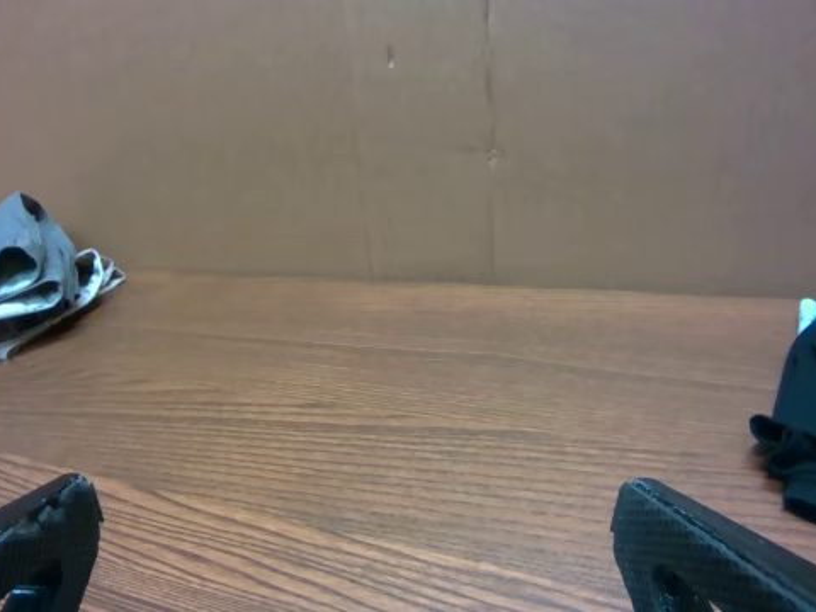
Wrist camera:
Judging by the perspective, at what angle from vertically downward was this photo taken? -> 65 degrees
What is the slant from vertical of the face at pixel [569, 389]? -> 90 degrees
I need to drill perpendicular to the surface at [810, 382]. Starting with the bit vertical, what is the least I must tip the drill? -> 17 degrees
